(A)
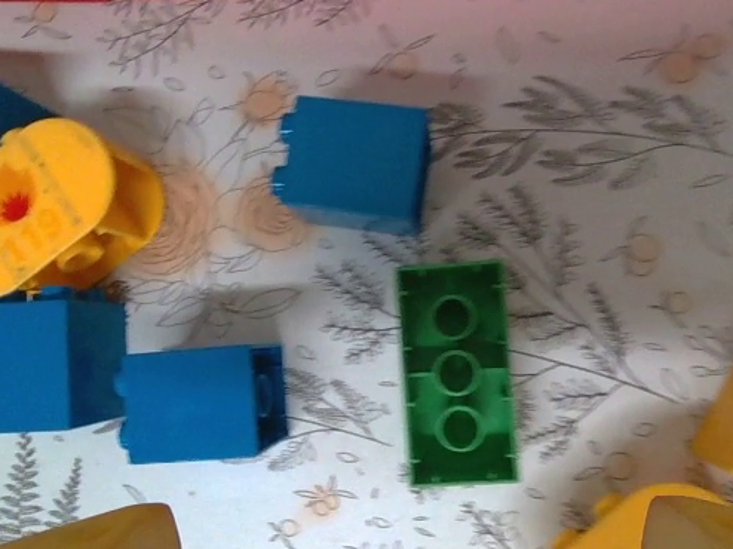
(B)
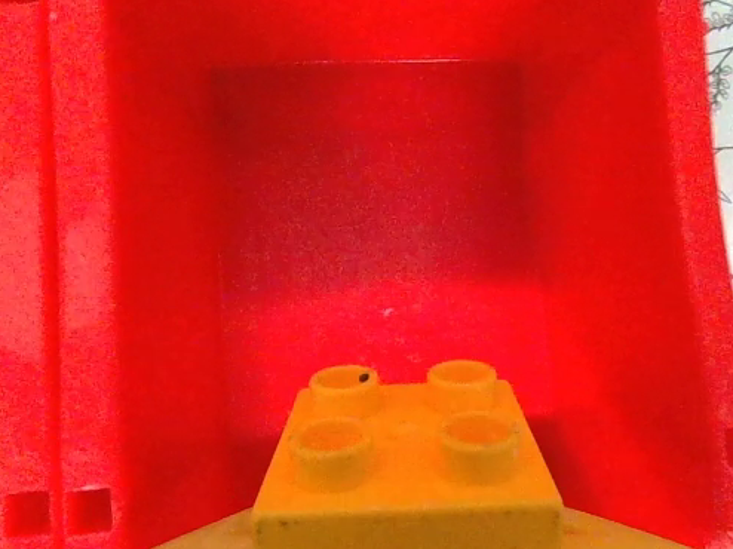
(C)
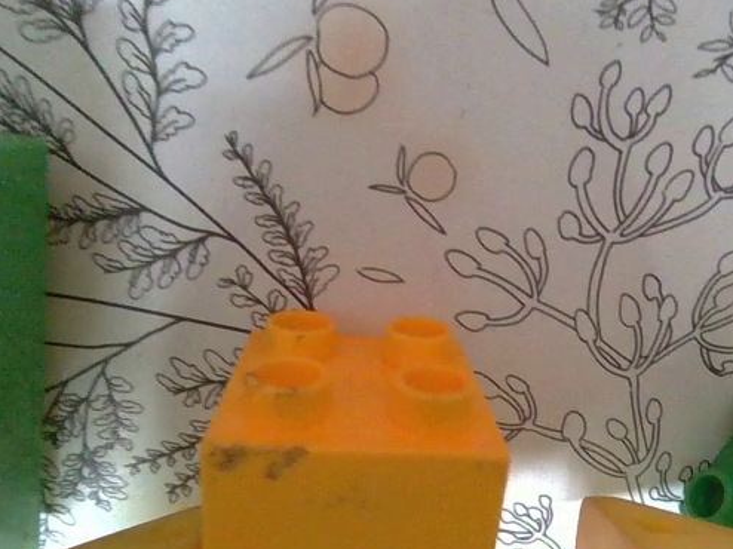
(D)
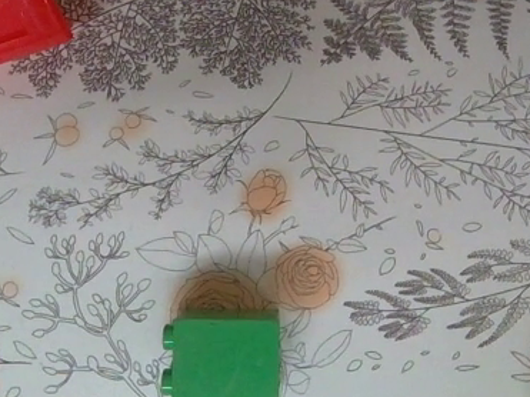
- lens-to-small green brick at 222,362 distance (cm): 20
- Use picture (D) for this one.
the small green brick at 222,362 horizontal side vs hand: left
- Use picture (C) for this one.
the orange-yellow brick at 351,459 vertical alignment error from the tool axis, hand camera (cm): 3 up
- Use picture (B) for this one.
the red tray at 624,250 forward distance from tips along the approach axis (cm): 5
